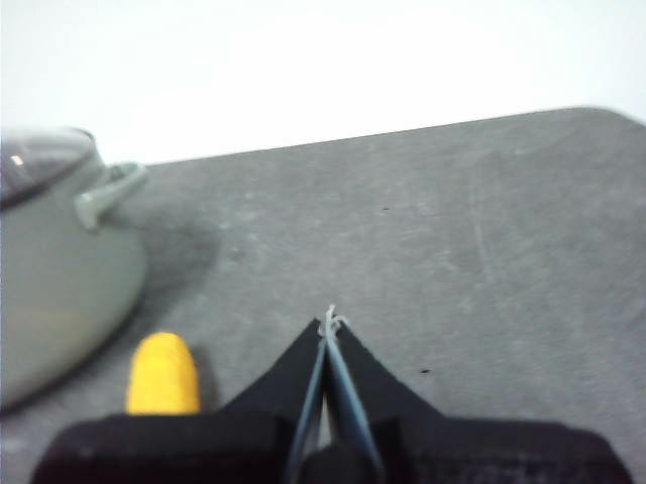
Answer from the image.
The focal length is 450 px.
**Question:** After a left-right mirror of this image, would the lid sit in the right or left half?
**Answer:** right

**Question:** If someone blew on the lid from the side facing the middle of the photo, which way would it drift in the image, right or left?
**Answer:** left

